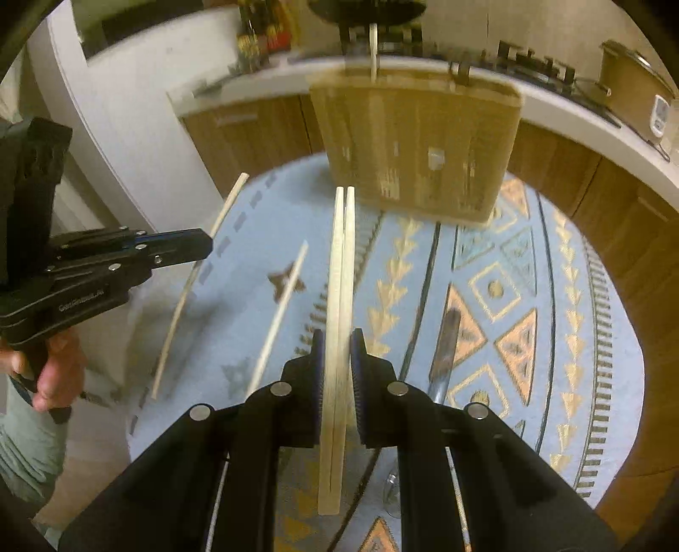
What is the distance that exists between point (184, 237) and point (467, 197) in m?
0.237

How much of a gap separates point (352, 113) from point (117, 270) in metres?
0.206

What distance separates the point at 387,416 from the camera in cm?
7.3

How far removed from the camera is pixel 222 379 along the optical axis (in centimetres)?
20.4

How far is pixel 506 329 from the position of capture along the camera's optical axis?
18.4 cm

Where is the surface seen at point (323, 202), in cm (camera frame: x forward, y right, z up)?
(30.3, -1.7, 8.8)

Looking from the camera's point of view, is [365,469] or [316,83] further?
[316,83]

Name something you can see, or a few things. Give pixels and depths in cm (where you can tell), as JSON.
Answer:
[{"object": "loose chopstick", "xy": [281, 310], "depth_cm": 23.1}, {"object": "blue patterned tablecloth", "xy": [573, 297]}, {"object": "holder", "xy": [418, 144], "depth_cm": 19.3}, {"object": "dark-handled utensil", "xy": [445, 347], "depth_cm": 18.8}]

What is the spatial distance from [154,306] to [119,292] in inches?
8.38

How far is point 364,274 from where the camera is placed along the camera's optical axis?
238 millimetres

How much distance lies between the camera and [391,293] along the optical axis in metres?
0.223

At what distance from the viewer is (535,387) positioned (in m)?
0.152

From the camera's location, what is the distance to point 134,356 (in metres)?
0.232

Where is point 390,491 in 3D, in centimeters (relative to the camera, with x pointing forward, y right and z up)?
(13.6, 3.7, -15.2)

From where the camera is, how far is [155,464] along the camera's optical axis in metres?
0.042

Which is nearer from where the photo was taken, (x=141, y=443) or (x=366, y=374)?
(x=366, y=374)

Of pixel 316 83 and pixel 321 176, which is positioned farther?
pixel 321 176

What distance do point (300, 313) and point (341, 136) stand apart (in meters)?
0.168
